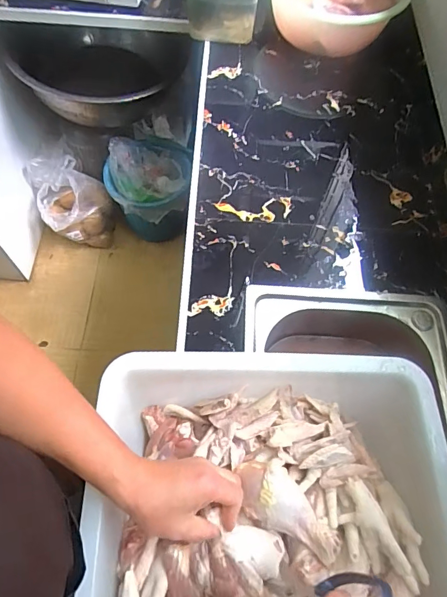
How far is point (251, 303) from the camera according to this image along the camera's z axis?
0.67 metres

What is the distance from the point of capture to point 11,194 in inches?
48.27

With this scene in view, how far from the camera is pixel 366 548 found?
0.45 metres

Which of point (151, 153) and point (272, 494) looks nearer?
point (272, 494)

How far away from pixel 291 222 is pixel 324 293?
140 millimetres

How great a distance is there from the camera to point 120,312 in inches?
54.96

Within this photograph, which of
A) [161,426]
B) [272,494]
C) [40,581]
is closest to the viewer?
[40,581]

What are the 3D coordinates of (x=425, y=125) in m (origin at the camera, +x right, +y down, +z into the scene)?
(0.360, -0.307, 0.742)

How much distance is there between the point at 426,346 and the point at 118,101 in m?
0.85

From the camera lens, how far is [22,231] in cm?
130.4

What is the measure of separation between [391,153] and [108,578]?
758mm

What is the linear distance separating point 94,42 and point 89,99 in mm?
223

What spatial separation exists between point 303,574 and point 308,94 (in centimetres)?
75.6

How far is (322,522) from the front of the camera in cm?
46.2

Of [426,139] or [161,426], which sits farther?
[426,139]

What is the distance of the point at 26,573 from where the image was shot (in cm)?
27.3

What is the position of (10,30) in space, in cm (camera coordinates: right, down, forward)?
(-44.6, -56.1, 87.5)

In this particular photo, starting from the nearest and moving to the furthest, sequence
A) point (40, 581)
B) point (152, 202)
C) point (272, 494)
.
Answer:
point (40, 581)
point (272, 494)
point (152, 202)

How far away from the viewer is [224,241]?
71.2cm

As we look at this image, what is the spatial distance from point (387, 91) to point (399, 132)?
0.08m

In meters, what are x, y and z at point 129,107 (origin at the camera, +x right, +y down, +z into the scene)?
(-0.230, -0.465, 1.017)

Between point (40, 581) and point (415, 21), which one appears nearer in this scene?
point (40, 581)

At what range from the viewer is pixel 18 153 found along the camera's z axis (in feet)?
3.94
